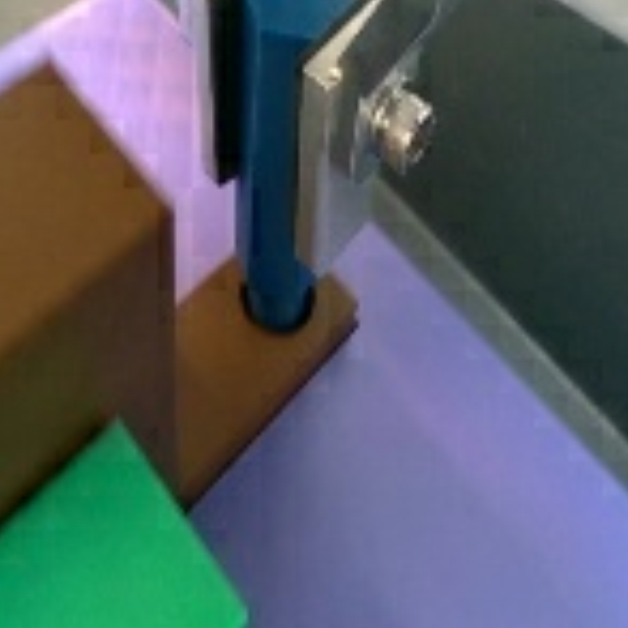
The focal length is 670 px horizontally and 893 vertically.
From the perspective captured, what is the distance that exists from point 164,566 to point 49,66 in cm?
5.8

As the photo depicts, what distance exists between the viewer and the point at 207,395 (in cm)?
15.7

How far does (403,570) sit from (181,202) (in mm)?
97

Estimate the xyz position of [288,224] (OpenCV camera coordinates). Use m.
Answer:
(-0.006, -0.015, 0.154)

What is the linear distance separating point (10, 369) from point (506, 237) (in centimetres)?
20.8

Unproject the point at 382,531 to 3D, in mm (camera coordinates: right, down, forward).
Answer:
(16, 38, 157)

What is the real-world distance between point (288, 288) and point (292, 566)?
0.049 m

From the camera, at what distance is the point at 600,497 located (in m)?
0.170

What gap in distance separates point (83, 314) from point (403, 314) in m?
0.115

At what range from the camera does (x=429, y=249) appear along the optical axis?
0.269m

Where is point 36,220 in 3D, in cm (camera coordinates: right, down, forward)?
(-3.6, -0.9, 8.5)

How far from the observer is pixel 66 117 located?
9.3 cm

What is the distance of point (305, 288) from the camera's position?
6.54 inches

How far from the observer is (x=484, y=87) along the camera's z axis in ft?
0.805

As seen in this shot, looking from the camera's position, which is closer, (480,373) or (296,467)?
(296,467)

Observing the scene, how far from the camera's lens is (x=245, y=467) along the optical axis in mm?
159

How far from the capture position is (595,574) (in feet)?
0.529

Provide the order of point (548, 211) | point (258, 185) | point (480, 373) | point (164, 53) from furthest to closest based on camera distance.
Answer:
point (548, 211), point (164, 53), point (480, 373), point (258, 185)

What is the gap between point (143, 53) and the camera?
21.7cm

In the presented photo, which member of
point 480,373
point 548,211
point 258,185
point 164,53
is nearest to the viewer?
point 258,185

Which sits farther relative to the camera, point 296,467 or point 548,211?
point 548,211

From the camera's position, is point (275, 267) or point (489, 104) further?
point (489, 104)

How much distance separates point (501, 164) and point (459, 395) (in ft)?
0.315
